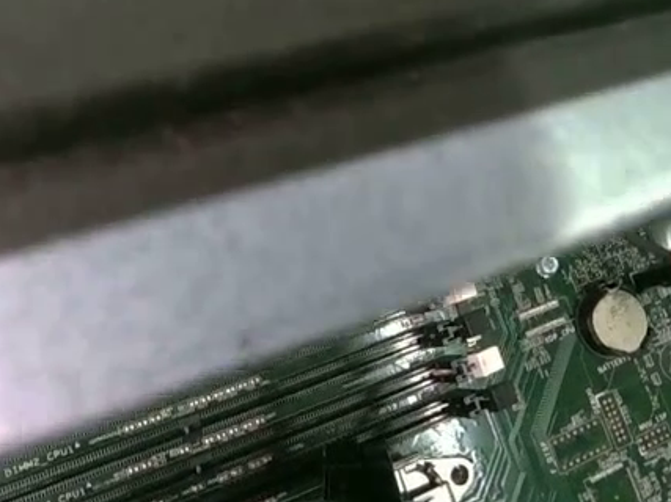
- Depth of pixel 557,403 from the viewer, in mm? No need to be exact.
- 192 mm
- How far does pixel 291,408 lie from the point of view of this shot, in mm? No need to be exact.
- 169 mm
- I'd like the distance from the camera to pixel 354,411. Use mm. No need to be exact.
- 173 mm
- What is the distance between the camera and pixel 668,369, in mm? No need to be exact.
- 205 mm
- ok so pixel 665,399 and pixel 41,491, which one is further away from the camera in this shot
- pixel 665,399
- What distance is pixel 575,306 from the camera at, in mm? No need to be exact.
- 199 mm
